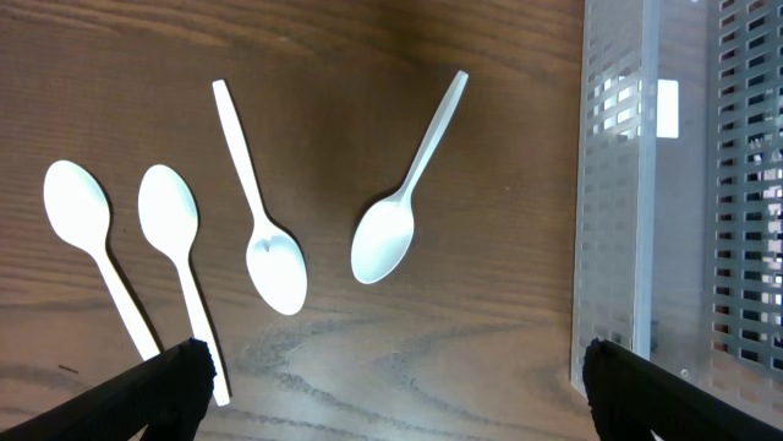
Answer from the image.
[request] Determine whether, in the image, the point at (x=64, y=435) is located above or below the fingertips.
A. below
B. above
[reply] A
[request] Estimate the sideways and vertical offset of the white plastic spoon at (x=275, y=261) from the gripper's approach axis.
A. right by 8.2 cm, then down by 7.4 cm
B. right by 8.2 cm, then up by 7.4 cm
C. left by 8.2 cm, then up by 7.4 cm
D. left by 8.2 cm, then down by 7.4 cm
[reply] D
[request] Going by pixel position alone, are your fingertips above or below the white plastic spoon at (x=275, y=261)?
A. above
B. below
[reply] B
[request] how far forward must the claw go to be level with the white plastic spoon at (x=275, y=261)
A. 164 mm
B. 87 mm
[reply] A
